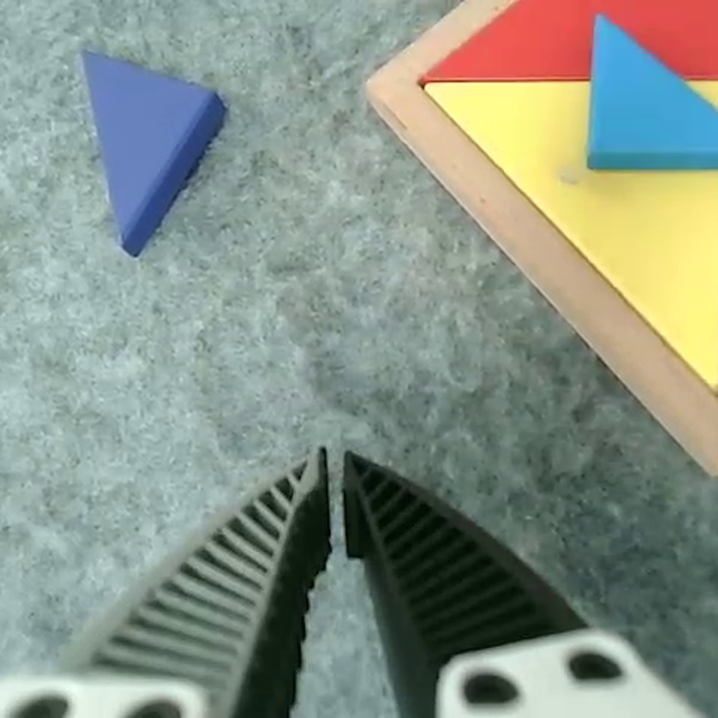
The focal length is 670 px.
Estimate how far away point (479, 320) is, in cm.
16.0
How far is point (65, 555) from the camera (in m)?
0.171
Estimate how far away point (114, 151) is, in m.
0.188
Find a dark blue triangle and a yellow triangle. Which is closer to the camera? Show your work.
Dark blue triangle: pixel (159, 120), depth ≈ 18.6 cm
Yellow triangle: pixel (651, 228), depth ≈ 14.8 cm
Comparison: 14.8 < 18.6
Answer: yellow triangle
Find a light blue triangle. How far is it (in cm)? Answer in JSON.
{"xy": [651, 123], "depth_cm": 14.6}
